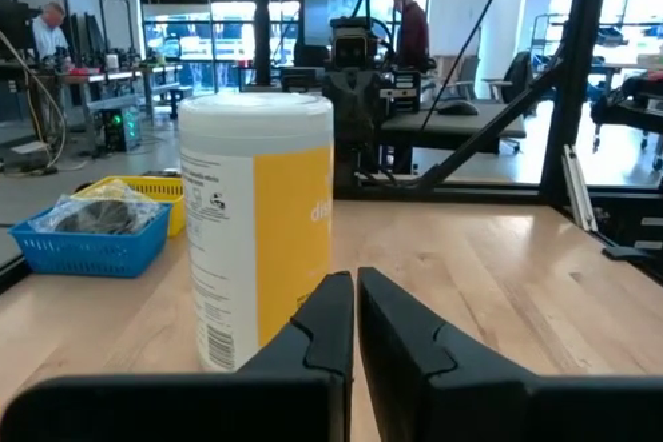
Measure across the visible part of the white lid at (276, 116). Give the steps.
True size ≈ 9.7 cm
Edge pixels: (179, 116), (332, 116)
Size in the image = 332 - 179 = 153 px
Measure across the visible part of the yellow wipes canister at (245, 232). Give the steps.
True size ≈ 9.9 cm
Edge pixels: (189, 232), (330, 232)
Size in the image = 330 - 189 = 141 px
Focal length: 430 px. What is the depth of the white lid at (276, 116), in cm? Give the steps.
Distance = focal length * true size / size in the image = 430 * 9.7 / 153 = 27.3 cm
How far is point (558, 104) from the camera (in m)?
0.689
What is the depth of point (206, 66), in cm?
441.6
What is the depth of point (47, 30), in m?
3.783
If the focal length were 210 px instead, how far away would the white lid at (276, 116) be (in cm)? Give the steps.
Distance = focal length * true size / size in the image = 210 * 9.7 / 153 = 13.3 cm
